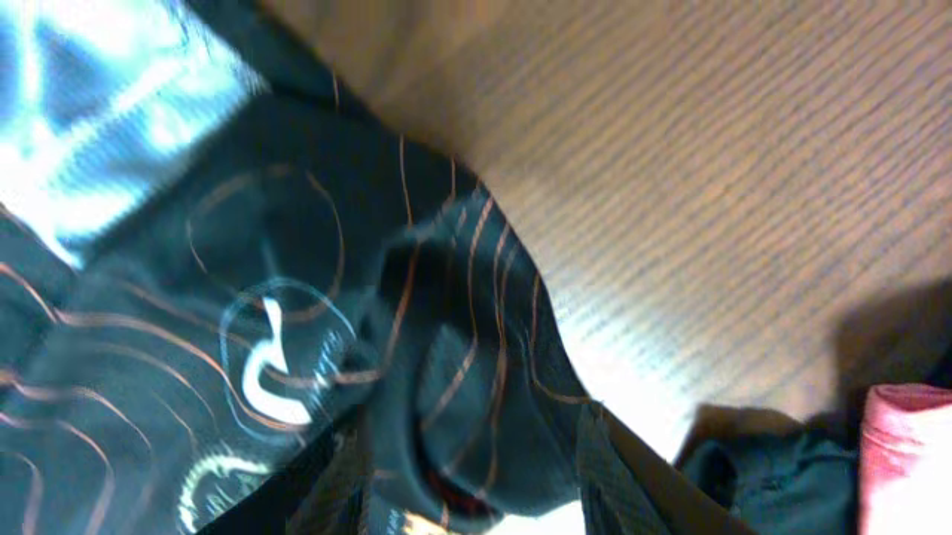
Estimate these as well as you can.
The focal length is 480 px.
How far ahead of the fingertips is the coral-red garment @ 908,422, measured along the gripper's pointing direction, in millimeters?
41

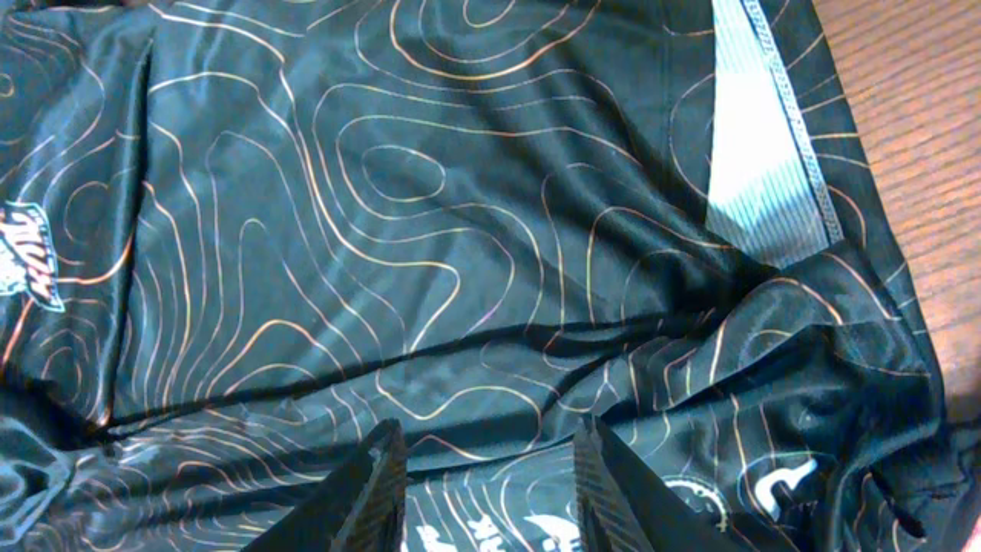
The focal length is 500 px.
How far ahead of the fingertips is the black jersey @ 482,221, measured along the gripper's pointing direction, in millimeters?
144

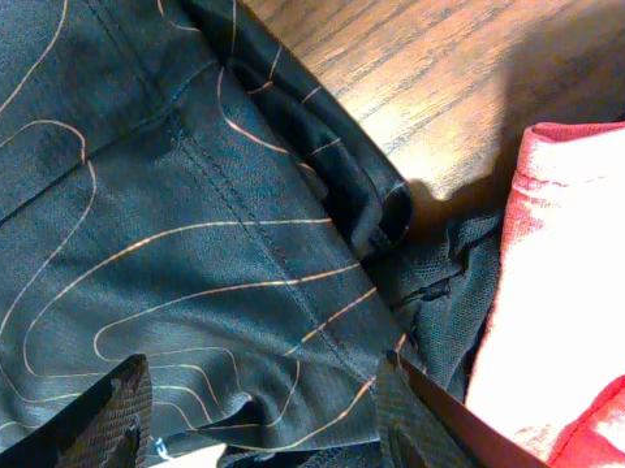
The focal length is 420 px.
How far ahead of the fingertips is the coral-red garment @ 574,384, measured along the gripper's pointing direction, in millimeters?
54

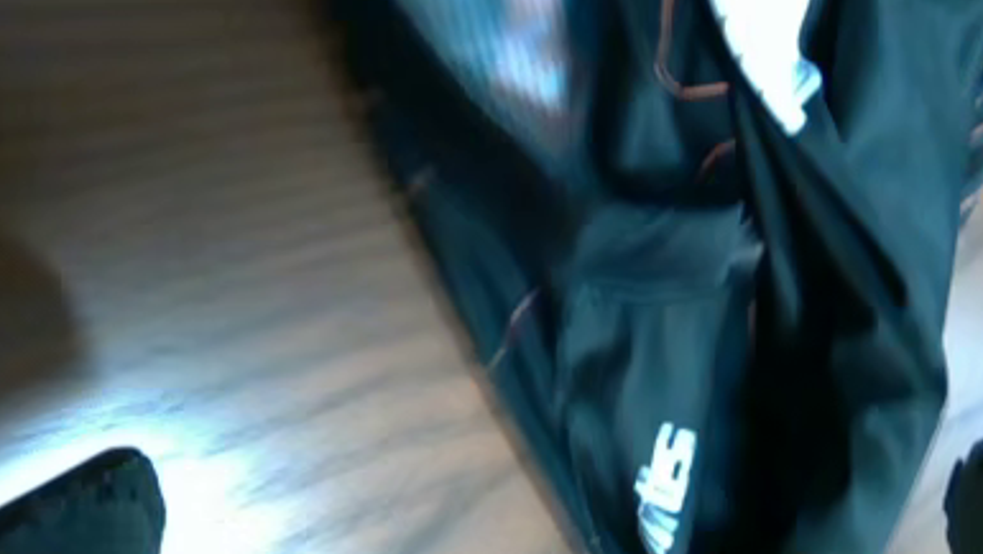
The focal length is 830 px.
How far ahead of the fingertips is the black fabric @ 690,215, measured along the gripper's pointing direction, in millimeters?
75

